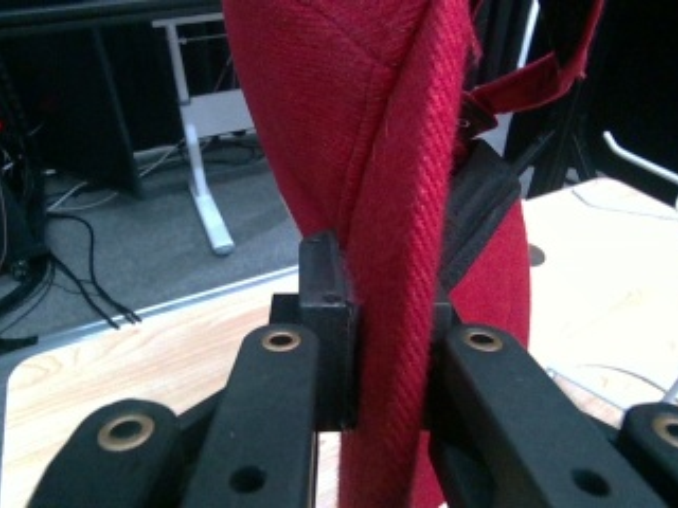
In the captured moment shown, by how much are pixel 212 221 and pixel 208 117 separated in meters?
0.363

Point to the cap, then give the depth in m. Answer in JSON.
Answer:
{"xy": [393, 263], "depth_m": 0.081}

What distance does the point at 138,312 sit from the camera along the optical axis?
4.208ft

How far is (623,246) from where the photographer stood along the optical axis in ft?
1.872

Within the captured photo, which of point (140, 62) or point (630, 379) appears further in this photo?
point (140, 62)

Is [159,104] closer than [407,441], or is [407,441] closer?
[407,441]

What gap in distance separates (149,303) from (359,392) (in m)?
1.349

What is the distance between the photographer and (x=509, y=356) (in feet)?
0.241

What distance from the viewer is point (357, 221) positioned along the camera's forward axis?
9.7cm

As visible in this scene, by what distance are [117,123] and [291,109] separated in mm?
1461

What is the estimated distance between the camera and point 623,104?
1319 millimetres

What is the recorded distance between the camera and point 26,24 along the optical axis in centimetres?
76.2

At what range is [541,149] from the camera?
1.441m

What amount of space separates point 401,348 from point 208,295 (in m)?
1.328

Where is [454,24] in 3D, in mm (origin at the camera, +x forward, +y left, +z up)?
(75, -18, 37)

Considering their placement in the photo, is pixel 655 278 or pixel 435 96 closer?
pixel 435 96

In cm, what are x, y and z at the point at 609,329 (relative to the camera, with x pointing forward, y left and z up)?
(46.4, -26.3, -7.4)

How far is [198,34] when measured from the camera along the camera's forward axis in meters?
1.554
